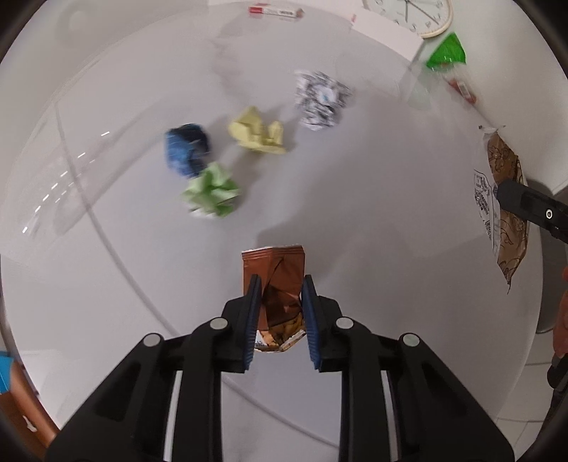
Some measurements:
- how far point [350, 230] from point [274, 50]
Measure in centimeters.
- It's about 32.0 cm.
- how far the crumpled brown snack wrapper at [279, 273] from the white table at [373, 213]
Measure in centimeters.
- It's about 11.3 cm.
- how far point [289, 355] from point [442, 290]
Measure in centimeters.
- It's about 15.9 cm.
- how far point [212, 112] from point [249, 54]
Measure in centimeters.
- It's about 16.2 cm.
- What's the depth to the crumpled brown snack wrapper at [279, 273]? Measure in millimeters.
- 117 mm, roughly.
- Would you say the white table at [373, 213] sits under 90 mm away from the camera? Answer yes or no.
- no
